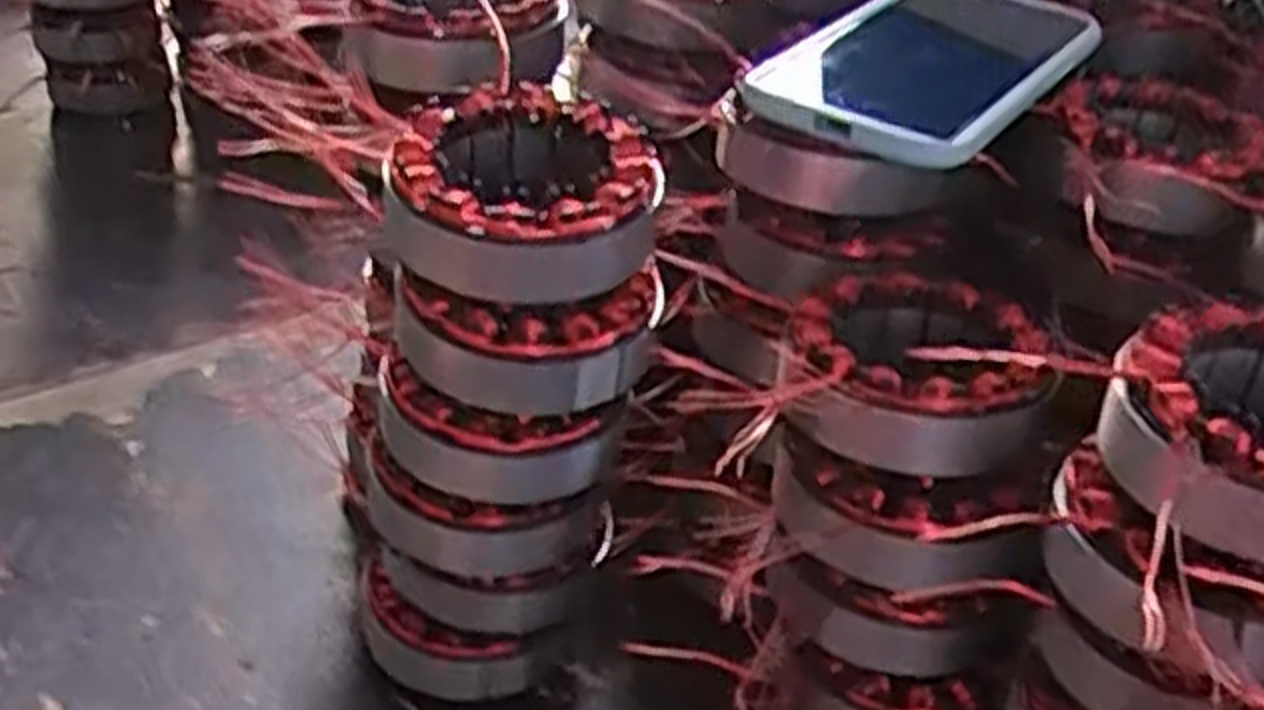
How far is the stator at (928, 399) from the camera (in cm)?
43.6
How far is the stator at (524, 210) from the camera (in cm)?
43.8
